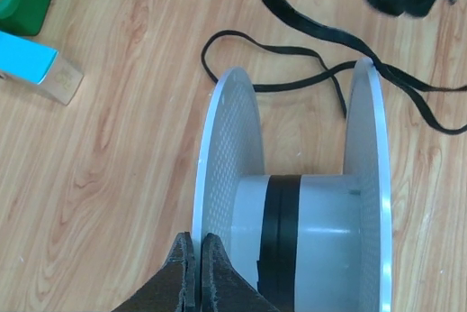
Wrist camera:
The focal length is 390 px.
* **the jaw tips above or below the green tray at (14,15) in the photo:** Below.
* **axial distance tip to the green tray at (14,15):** 34.4 centimeters.
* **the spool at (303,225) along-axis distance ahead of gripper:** 2.0 centimeters.
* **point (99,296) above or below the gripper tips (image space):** Below.
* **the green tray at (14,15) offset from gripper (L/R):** Left: 20.9 centimeters.
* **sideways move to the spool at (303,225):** Right: 4.7 centimeters.
